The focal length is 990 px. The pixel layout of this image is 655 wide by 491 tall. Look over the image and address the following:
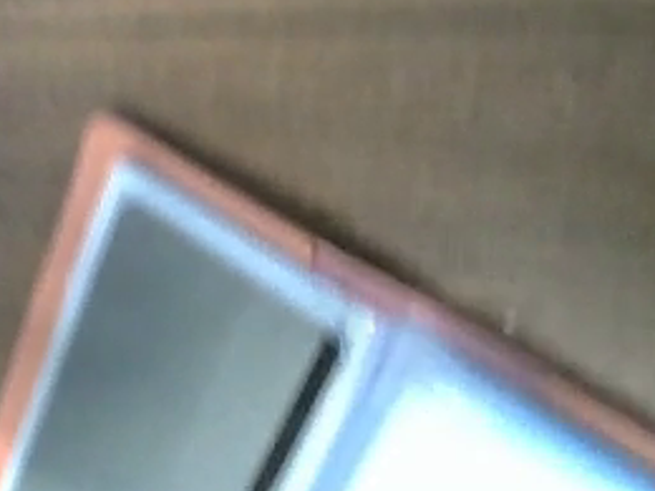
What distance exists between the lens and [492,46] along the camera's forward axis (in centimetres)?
16.4

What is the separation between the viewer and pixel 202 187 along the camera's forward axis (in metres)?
0.184

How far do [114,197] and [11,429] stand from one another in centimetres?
6.3

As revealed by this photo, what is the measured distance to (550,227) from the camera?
0.526 ft

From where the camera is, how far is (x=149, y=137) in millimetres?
198

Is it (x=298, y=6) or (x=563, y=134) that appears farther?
(x=298, y=6)

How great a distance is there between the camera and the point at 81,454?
19.7cm

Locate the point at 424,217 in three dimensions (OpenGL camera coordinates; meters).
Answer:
(0.016, 0.005, -0.170)

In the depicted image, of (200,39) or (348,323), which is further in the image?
(200,39)

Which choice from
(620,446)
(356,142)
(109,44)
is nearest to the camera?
(620,446)

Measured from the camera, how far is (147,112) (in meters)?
0.198

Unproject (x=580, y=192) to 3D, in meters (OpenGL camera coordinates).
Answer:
(0.038, 0.008, -0.158)

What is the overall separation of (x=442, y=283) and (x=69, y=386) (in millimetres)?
81

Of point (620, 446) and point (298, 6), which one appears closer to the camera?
point (620, 446)

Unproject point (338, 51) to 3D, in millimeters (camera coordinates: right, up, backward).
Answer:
(2, 34, -176)

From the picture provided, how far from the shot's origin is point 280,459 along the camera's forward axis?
172 mm

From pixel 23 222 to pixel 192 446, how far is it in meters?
0.070

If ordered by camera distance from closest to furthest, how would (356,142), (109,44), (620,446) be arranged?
(620,446) < (356,142) < (109,44)

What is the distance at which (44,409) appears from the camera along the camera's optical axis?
0.663 feet

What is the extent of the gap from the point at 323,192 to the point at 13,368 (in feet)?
0.287

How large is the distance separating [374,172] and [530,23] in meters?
0.035

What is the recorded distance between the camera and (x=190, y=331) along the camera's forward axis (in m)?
0.181

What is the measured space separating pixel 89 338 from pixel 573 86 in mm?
101
